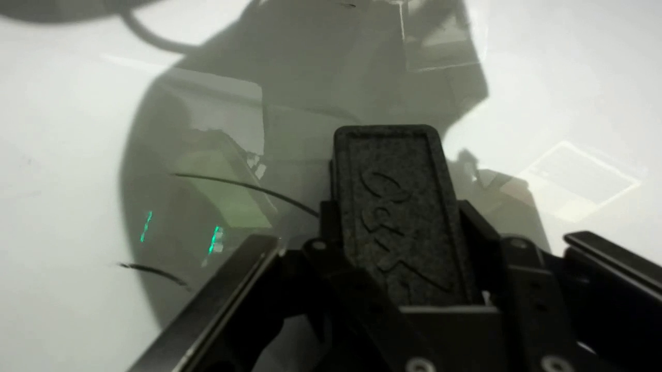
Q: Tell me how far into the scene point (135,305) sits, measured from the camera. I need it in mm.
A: 160 millimetres
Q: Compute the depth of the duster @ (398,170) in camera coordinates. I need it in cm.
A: 16.0 centimetres
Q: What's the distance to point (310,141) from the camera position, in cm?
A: 20.7 centimetres
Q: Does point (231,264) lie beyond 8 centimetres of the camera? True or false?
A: true
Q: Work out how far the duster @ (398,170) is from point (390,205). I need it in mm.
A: 19 millimetres
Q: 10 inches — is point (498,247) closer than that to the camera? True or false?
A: true
